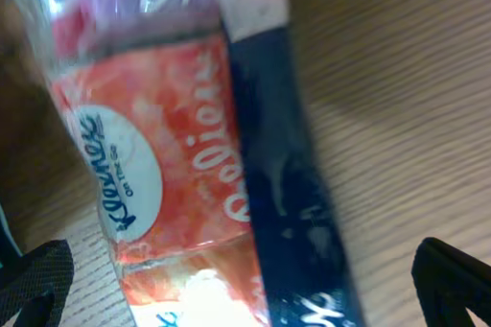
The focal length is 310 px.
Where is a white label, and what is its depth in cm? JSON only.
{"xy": [116, 149], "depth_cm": 7.4}
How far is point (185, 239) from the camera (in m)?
0.080
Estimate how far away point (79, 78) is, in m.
0.072
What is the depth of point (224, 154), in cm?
7.8
